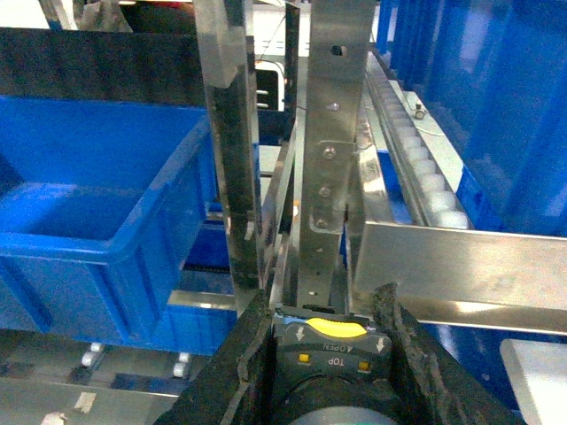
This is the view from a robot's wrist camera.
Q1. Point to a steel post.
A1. x=328, y=150

